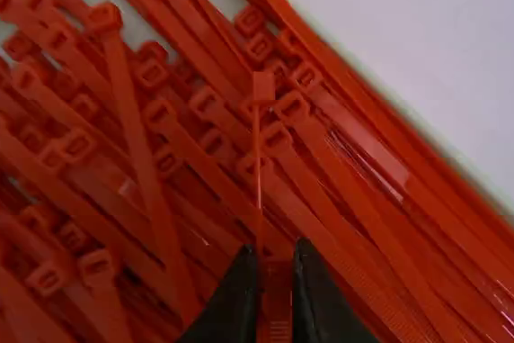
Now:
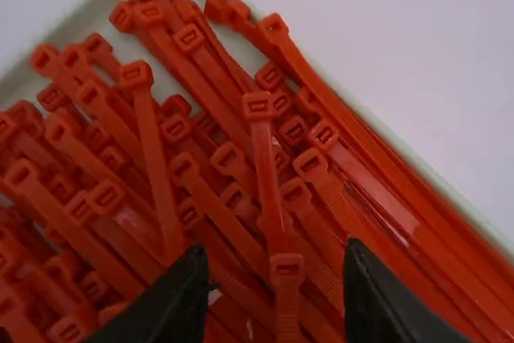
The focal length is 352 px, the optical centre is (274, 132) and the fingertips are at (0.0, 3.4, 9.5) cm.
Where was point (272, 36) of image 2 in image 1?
out of view
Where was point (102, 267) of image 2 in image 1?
[82, 218]
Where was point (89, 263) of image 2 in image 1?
[66, 212]
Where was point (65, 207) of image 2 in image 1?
[37, 157]
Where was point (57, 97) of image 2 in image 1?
[23, 45]
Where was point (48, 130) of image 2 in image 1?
[15, 78]
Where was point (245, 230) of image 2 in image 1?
[226, 177]
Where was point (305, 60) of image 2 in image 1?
out of view
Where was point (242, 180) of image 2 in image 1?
[222, 125]
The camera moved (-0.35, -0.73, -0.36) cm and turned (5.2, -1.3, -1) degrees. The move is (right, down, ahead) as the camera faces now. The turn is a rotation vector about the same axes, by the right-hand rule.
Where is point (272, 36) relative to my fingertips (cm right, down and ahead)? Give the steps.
In image 1: out of view, so can't triangulate
Estimated depth ≈ 11.4 cm
Right of the camera = (x - centre x) * depth / focal length = (272 - 274) * 11.4 / 352 = -0.1 cm
Down from the camera = (y - centre y) * depth / focal length = (36 - 132) * 11.4 / 352 = -3.1 cm
Offset = (right, down, depth) - fingertips = (-0.1, -3.1, 11.4) - (0.0, 3.4, 9.5) = (-0.1, -6.5, 1.9) cm
If I closed now, would that point be between the fingertips? no
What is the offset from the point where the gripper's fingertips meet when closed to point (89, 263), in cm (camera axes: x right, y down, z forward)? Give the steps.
In image 1: (66, 212)
Lens distortion: small
Corrected for the turn = (66, 212) rotated by (-5.2, 1.3, 1) degrees = (70, 241)
Shift in y = 241 - 263 = -22 px
Pixels from centre = 241 - 132 = 109 px
Depth = (focal length * move down - pixels from centre * move ahead) / shift = (352 * (-0.73) - 109 * (-0.36)) / (-22) = (-256.96 - (-39.24)) / (-22) = -217.72 / (-22) = 9.9 cm
Right of the camera = (x - centre x) * depth / focal length = (89 - 274) * 9.9 / 352 = -5.2 cm
Down from the camera = (y - centre y) * depth / focal length = (263 - 132) * 9.9 / 352 = 3.7 cm
Offset = (right, down, depth) - fingertips = (-5.2, 3.7, 9.9) - (0.0, 3.4, 9.5) = (-5.2, 0.3, 0.4) cm
If I closed now, would that point be between the fingertips? no
